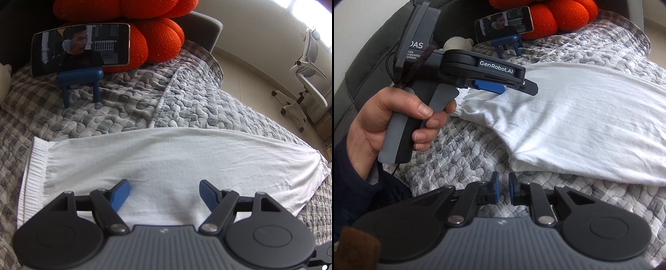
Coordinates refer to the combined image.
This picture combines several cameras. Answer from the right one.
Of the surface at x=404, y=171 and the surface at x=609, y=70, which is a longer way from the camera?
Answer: The surface at x=404, y=171
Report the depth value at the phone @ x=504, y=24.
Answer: 32.4cm
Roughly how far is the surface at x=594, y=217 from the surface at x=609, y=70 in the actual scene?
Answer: 22.9cm
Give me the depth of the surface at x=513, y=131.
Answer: 19.8cm
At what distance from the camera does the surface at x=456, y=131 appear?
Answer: 29.7cm
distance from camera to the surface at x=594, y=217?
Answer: 5.0cm
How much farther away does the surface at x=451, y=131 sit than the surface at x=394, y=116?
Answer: 16.5cm
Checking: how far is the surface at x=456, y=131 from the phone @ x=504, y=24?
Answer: 30.2cm
